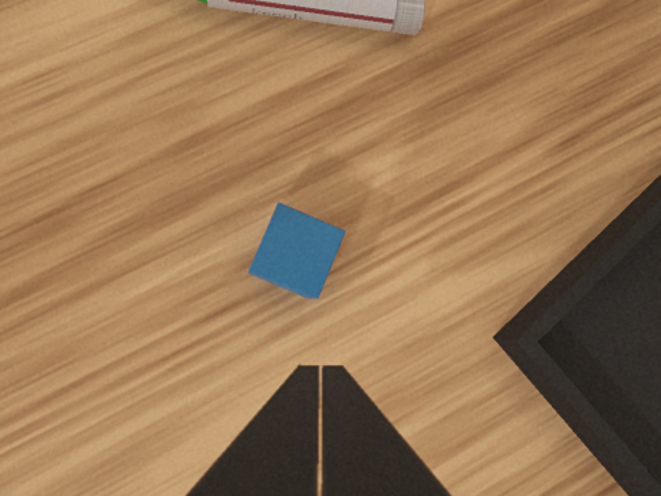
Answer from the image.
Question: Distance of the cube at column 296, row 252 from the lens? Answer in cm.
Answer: 20.0 centimetres

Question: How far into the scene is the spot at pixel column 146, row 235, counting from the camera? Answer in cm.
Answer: 21.8 centimetres

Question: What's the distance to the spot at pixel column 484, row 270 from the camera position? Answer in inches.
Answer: 9.5 inches

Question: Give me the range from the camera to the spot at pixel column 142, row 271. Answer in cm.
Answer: 21.7 centimetres

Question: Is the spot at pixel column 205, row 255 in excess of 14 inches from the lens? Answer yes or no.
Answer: No

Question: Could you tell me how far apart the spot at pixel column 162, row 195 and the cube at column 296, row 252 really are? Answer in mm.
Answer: 64 millimetres

